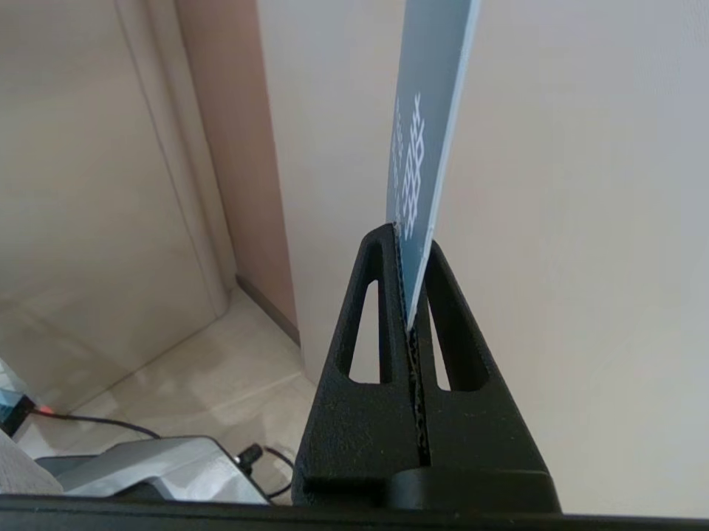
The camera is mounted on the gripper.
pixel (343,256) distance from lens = 0.679 metres
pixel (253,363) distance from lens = 1.070 metres
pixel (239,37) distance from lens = 0.685 metres
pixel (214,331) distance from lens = 1.133 metres
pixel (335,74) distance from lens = 0.491 metres
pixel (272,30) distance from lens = 0.527 metres
